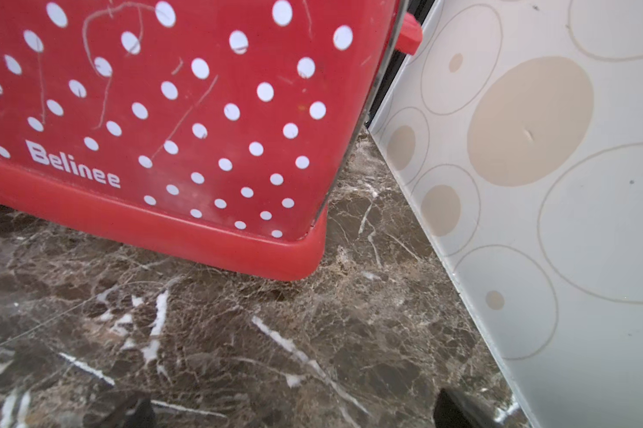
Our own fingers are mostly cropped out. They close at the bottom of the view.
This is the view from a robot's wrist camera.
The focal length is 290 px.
Which way should the end effector shift to line up with the red toaster at 149,117, left or right?

Left

What vertical offset, in the gripper frame, lies between the red toaster at 149,117 and the gripper's approach axis, in m?

0.077 meters up

How much approach distance remains between the fingertips and the red toaster at 149,117, in m?

~0.067 meters

